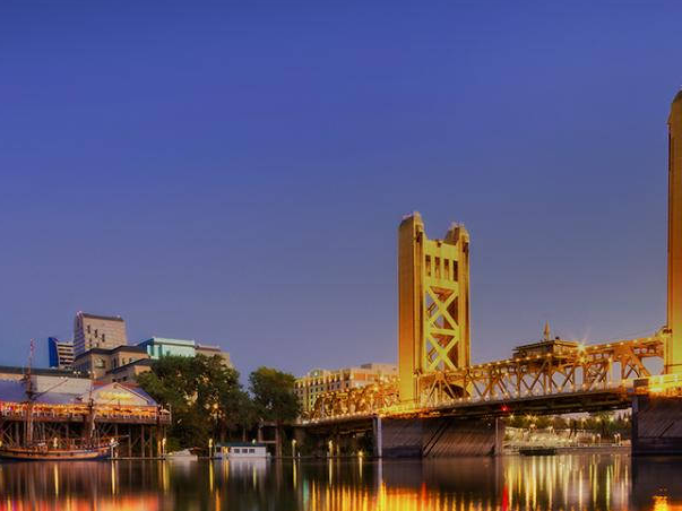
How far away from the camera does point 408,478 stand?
44.7 metres

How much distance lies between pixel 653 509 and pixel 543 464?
190 feet

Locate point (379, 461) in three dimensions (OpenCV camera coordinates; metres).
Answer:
(3.67, 19.22, 78.15)

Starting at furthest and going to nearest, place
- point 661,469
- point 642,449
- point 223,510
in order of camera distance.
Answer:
point 642,449 > point 661,469 > point 223,510

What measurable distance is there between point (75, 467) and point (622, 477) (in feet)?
143

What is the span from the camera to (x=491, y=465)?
68215 mm

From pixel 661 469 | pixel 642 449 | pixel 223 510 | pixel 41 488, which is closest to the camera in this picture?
pixel 223 510

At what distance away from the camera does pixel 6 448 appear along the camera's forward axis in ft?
268

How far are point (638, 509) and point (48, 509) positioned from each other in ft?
59.9

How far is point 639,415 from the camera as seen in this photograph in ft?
183

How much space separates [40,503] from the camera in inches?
1163

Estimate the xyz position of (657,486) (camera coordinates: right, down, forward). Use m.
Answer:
(12.76, 9.30, 33.18)

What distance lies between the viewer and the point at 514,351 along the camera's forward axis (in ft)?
243

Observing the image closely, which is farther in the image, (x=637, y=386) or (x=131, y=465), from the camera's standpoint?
(x=131, y=465)

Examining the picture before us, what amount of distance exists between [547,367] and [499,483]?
3335 centimetres

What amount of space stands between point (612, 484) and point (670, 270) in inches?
1018

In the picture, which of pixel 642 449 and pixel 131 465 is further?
pixel 131 465

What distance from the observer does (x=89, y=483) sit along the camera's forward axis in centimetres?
4272

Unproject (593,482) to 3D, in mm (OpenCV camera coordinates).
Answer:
(12664, 11356, 41481)

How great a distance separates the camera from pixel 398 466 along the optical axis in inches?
2588

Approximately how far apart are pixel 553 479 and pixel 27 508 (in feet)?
91.3

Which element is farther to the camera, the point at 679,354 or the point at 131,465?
the point at 131,465

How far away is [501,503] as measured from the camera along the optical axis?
90.1 ft
